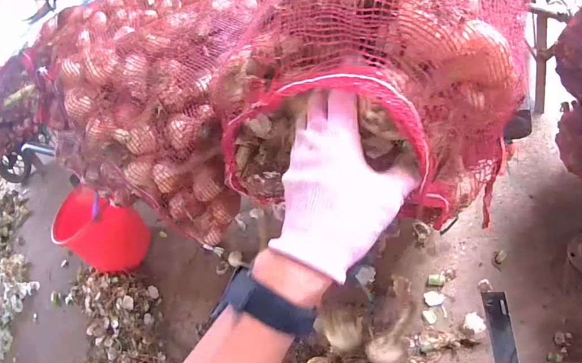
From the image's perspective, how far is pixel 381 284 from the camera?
29.06 inches

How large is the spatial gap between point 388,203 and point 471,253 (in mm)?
619

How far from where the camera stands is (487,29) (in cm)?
21.3

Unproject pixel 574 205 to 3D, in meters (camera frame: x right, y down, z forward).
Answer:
(0.721, 0.054, 0.676)

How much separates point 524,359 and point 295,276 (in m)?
0.60

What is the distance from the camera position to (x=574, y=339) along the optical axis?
47.2 cm

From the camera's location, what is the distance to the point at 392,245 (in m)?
0.81

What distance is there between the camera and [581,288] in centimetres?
54.2

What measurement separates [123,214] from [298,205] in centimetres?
90.8

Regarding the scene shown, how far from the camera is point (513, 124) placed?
1.053 feet

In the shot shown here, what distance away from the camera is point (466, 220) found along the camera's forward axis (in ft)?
2.58

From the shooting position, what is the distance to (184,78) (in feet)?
1.45

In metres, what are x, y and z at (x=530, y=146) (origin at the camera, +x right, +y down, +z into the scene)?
(0.742, -0.124, 0.908)

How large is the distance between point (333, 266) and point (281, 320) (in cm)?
4.8

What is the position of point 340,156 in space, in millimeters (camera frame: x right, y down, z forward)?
(32, -16, 224)

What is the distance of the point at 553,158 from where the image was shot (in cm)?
80.6
